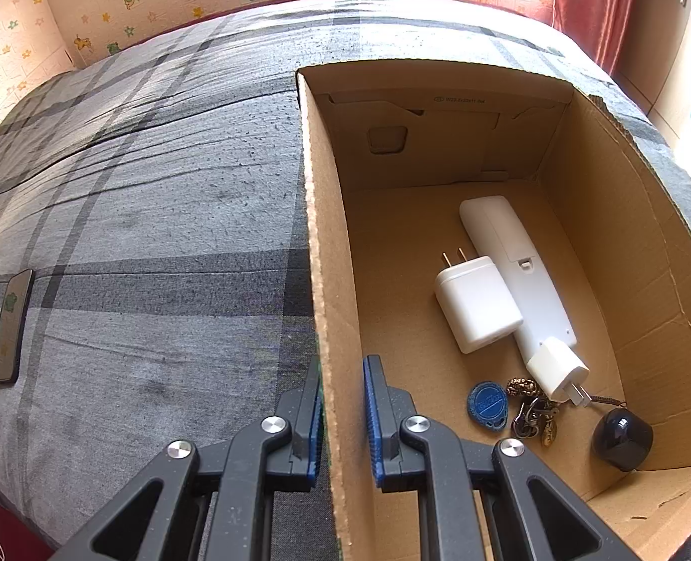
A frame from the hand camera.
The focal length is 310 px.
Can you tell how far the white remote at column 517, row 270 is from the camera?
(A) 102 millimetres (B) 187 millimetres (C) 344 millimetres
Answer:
B
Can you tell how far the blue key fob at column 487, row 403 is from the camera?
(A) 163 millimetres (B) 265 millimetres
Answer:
A
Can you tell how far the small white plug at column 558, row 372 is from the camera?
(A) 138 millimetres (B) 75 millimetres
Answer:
A
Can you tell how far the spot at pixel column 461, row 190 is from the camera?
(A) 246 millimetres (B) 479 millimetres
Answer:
A
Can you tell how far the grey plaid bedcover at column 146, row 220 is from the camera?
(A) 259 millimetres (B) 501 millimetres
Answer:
A
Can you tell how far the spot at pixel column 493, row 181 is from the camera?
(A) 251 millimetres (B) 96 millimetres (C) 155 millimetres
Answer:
A
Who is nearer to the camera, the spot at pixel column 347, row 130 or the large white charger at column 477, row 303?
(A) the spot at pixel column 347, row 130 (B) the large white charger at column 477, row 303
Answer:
B
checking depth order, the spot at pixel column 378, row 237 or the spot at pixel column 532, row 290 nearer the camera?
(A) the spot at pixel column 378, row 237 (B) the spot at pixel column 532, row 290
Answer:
B
